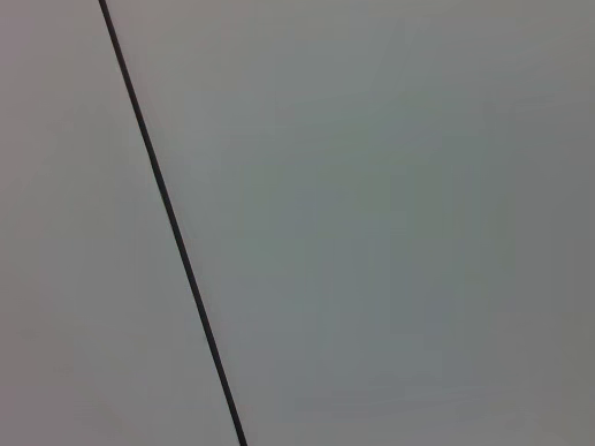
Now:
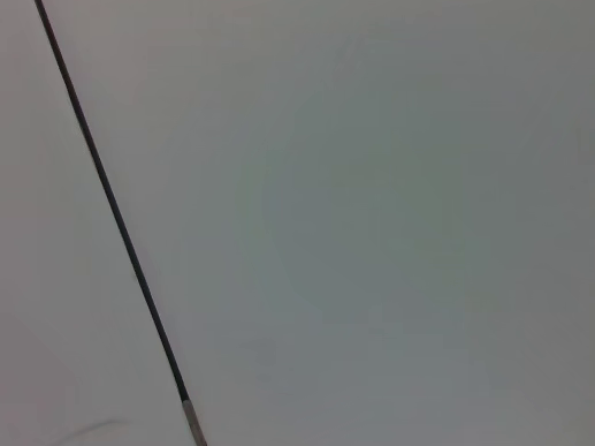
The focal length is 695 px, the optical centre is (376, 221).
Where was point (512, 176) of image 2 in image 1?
[575, 246]
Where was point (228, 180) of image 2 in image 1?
[296, 246]
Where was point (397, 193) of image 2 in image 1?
[459, 260]
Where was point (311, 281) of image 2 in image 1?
[373, 347]
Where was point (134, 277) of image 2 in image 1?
[204, 338]
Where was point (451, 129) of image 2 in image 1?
[513, 198]
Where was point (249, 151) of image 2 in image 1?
[316, 218]
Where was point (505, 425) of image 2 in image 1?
out of view
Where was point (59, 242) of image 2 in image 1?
[136, 303]
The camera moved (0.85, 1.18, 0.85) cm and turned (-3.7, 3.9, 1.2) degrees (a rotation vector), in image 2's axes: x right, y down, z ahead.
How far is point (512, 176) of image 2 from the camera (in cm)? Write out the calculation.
In image 1: (575, 246)
Lens distortion: small
Without the rotation = (575, 246) rotated by (3.7, -3.9, -1.2) degrees = (525, 197)
Parallax in y = 197 - 176 = 21 px
Pixels from centre = 197 - 221 = -24 px
Depth = (focal length · move down - pixels from centre · move ahead) / parallax = (695 · 1.18 - (-24) · 0.85) / 21 = (820.1 - (-20.4)) / 21 = 840.5 / 21 = 40.0 cm
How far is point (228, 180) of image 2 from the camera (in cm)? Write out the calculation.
In image 1: (296, 246)
Lens distortion: small
Without the rotation = (296, 246) rotated by (3.7, -3.9, -1.2) degrees = (248, 203)
Parallax in y = 203 - 180 = 23 px
Pixels from centre = 203 - 221 = -18 px
Depth = (focal length · move down - pixels from centre · move ahead) / parallax = (695 · 1.18 - (-18) · 0.85) / 23 = (820.1 - (-15.3)) / 23 = 835.4 / 23 = 36.3 cm
